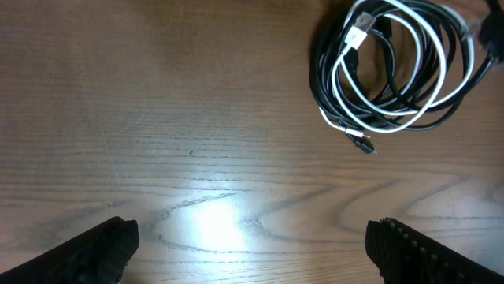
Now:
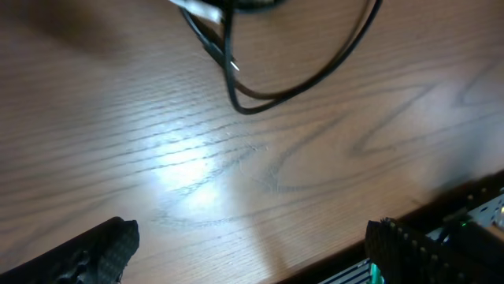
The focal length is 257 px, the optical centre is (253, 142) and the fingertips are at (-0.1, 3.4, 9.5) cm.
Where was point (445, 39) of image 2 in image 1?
[476, 145]
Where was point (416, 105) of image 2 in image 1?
[453, 189]
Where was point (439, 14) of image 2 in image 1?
[472, 127]
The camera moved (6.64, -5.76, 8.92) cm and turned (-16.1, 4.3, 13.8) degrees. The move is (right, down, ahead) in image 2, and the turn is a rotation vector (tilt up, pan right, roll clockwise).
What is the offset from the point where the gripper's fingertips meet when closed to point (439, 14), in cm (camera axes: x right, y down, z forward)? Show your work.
Same point in image 1: (472, 127)
Lens distortion: small, but the point shifts too little to triangulate reliably
Depth by eye ≈ 21.8 cm
Right of the camera ≈ 16.0 cm
Down from the camera ≈ -11.0 cm
From the fingertips = (right, down, depth) - fingertips = (16.0, -11.0, 21.8) - (-0.1, 3.4, 9.5) = (16.1, -14.4, 12.3) cm
Between the fingers? no
